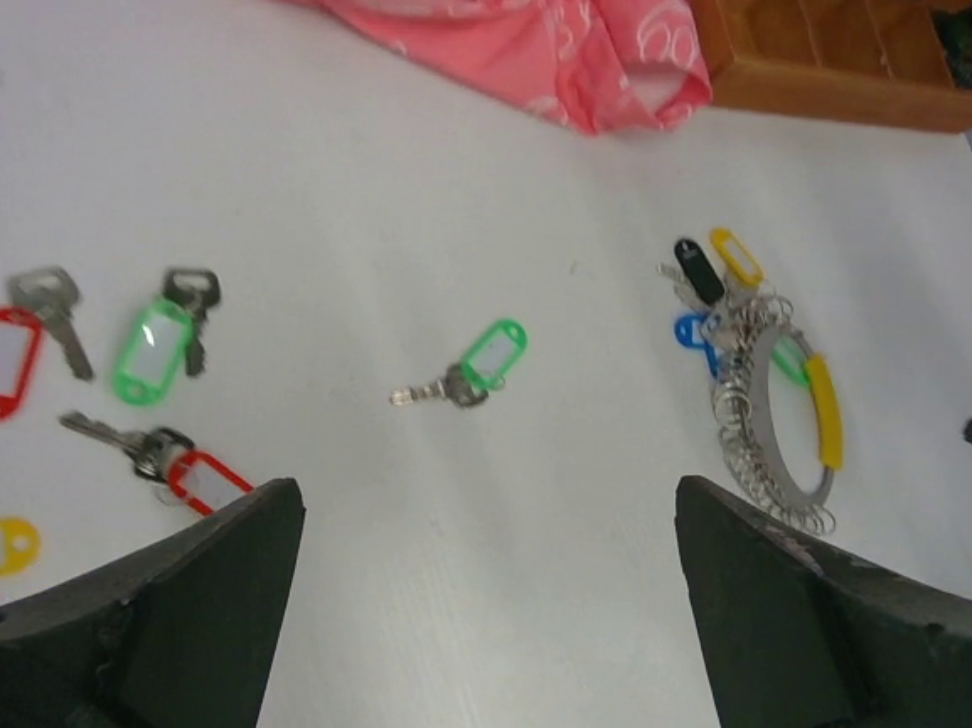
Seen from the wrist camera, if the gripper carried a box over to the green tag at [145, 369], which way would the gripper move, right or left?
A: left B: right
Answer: A
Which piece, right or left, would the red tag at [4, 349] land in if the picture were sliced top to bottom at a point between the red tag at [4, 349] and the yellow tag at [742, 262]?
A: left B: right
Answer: A
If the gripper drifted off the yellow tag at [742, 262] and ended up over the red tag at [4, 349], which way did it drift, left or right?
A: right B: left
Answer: B
